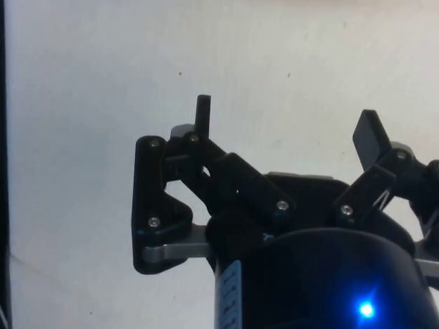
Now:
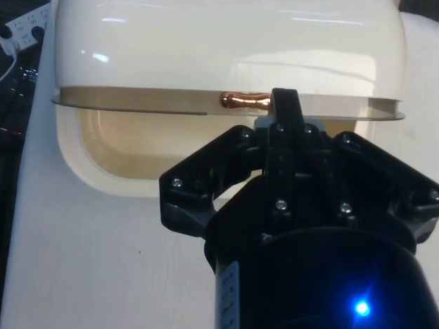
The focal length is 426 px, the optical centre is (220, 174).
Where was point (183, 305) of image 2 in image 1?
[234, 148]
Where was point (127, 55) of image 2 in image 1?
out of view
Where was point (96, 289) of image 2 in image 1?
[122, 120]
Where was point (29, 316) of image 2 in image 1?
[40, 149]
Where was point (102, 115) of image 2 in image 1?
out of view
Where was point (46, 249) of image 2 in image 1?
[50, 61]
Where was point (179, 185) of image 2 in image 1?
moved
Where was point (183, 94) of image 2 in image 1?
out of view
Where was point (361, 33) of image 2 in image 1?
out of view
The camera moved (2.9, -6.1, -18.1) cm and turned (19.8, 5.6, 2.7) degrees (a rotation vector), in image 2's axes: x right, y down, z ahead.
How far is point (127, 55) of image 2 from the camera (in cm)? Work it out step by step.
Same point in image 1: out of view, so can't triangulate
Depth by eye ≈ 32.2 cm
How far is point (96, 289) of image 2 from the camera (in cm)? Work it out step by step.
Same point in image 1: (122, 120)
Lens distortion: small
Corrected for the turn = (122, 120) rotated by (-19.8, -5.6, -2.7) degrees = (75, 276)
Shift in x = 75 − 96 = -21 px
Pixels from centre = 75 − 220 = -145 px
Depth = (focal length × move right − pixels from centre × move ahead) ÷ shift = (426 × 2.9 − (-145) × (-18.1)) ÷ (-21) = (1235.4 − 2624.5) ÷ (-21) = -1389.1 ÷ (-21) = 66.1 cm
